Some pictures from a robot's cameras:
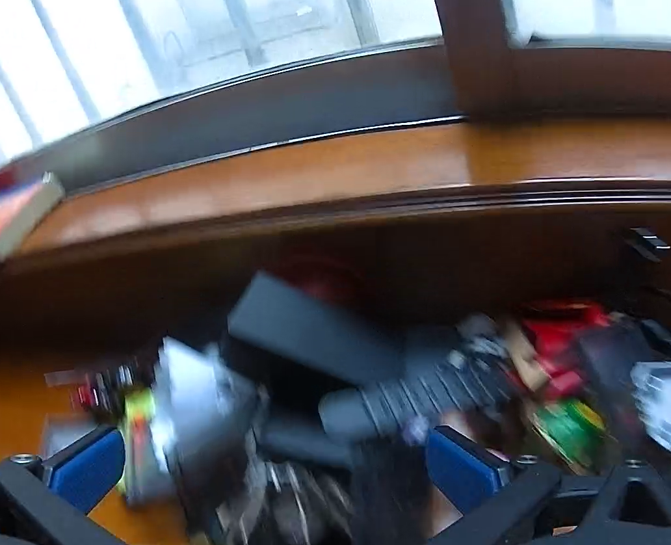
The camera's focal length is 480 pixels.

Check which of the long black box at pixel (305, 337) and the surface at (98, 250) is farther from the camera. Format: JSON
{"result": "surface at (98, 250)"}
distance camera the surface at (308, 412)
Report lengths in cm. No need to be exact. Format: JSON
{"result_cm": 24}
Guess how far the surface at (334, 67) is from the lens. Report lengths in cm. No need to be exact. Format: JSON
{"result_cm": 36}
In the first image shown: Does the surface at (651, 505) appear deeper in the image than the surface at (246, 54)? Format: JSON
{"result": false}
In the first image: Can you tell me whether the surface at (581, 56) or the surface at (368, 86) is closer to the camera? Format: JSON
{"result": "surface at (581, 56)"}
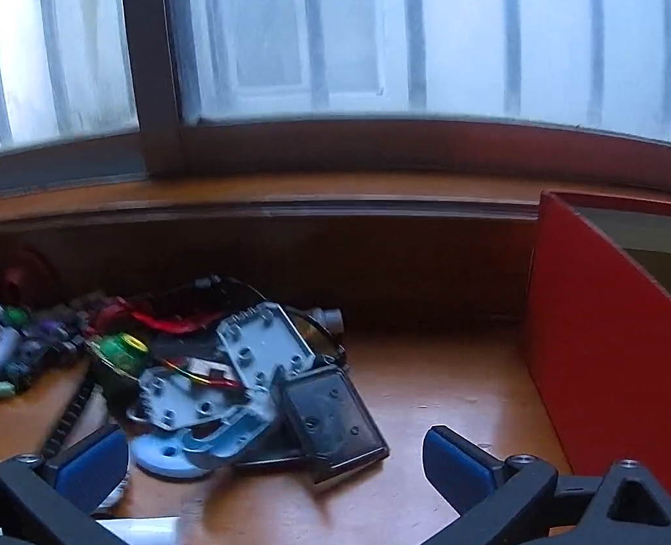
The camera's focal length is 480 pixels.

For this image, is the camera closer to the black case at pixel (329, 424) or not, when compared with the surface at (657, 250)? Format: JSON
{"result": true}
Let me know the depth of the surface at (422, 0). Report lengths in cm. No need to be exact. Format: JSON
{"result_cm": 49}
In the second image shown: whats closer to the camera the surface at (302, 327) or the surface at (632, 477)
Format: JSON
{"result": "surface at (632, 477)"}
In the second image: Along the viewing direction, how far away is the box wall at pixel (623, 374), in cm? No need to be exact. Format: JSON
{"result_cm": 18}
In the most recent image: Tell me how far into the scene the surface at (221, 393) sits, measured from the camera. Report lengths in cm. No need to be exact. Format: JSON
{"result_cm": 28}
